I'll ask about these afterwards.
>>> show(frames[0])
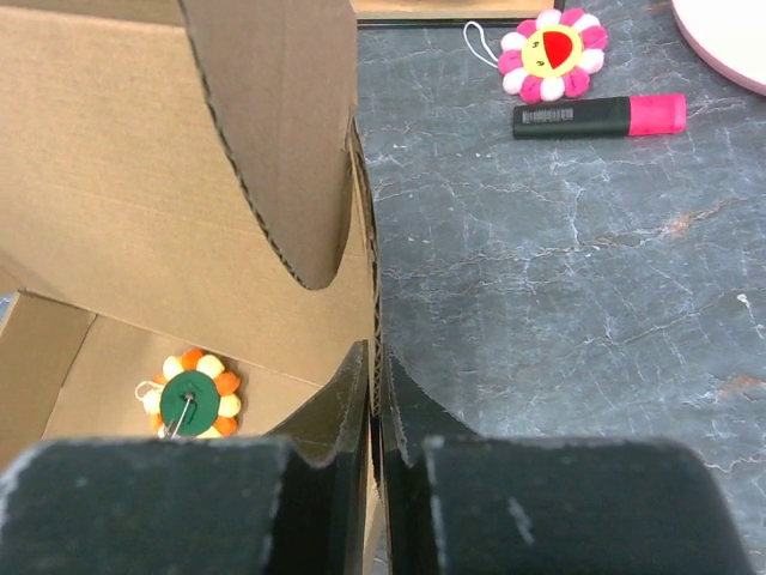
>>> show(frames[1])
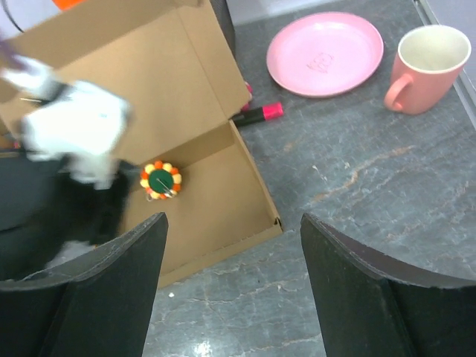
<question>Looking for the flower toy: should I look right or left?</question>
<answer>left</answer>
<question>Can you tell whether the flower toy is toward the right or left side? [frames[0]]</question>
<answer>left</answer>
